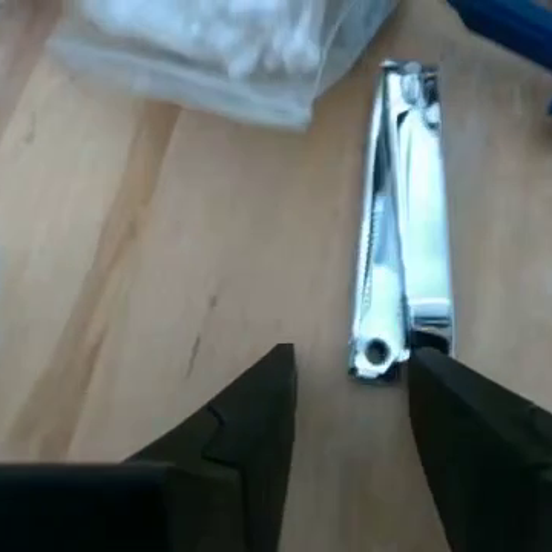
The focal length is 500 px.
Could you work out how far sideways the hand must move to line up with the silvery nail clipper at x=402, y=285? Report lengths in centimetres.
right: 1.2 cm
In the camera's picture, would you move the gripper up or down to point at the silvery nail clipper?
up
